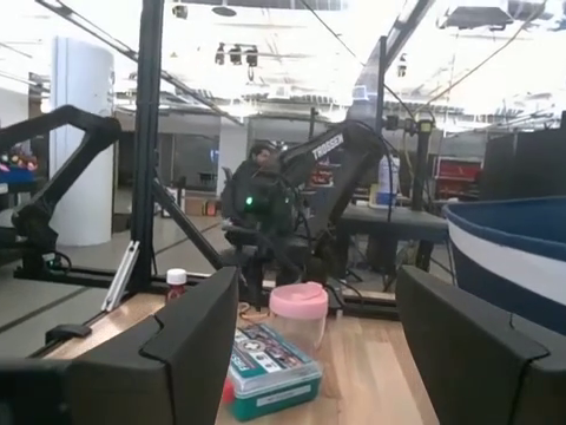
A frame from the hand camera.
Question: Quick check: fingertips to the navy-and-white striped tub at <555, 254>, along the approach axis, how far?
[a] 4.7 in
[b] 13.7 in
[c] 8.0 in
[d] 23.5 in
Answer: [a] 4.7 in

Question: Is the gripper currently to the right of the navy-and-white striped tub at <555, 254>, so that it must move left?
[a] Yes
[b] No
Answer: [b] No

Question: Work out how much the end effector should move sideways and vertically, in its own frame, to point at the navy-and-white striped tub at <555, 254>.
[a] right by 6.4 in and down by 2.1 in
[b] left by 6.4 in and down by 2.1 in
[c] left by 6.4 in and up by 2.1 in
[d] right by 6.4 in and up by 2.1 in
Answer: [a] right by 6.4 in and down by 2.1 in

